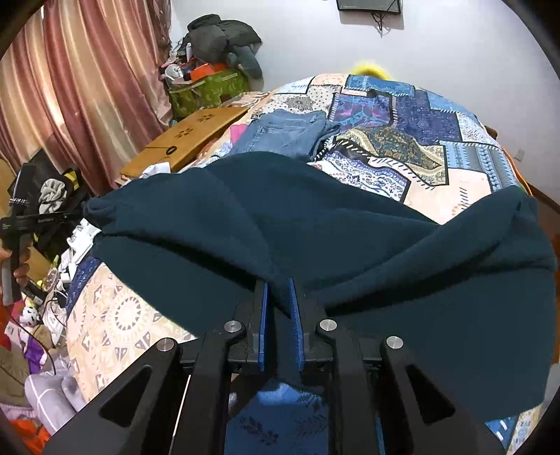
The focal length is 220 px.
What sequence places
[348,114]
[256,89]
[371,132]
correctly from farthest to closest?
1. [256,89]
2. [348,114]
3. [371,132]

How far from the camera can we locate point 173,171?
59.0 centimetres

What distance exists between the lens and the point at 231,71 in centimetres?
131.6

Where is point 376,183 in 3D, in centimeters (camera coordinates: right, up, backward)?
(15.1, 7.2, -28.8)

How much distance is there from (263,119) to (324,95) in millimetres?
289

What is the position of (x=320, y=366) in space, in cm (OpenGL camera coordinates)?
(1.6, -4.6, -6.2)

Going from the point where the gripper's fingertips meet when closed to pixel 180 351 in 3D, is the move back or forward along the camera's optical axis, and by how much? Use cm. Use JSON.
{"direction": "back", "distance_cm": 6.5}

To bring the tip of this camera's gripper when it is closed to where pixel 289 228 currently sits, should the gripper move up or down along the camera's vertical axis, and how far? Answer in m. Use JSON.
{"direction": "up", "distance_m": 0.040}

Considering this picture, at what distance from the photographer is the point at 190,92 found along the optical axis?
1.332 metres

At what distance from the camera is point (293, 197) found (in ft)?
0.738

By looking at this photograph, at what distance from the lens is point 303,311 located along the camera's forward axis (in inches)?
3.33

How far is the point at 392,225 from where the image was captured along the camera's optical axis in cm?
15.5

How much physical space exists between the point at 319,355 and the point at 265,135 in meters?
0.466

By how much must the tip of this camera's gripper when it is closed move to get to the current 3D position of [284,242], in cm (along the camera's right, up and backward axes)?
(0.8, 2.9, -4.2)

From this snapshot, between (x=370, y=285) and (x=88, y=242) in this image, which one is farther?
(x=88, y=242)

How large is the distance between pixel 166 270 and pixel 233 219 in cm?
7.1

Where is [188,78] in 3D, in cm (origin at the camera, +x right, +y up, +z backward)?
(-65.3, 118.2, -125.1)

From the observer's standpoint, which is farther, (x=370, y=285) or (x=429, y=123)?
(x=429, y=123)

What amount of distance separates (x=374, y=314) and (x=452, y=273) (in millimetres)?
67

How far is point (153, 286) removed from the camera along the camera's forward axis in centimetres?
15.2

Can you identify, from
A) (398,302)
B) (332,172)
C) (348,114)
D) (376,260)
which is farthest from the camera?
(348,114)

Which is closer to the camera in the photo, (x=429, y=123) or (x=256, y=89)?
(x=429, y=123)

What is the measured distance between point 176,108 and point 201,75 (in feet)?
1.556

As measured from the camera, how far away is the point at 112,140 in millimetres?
1169

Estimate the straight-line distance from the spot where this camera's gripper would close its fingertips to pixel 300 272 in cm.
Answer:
2.7

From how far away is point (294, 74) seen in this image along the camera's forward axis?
1334 mm

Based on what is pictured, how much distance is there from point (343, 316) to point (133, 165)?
849 mm
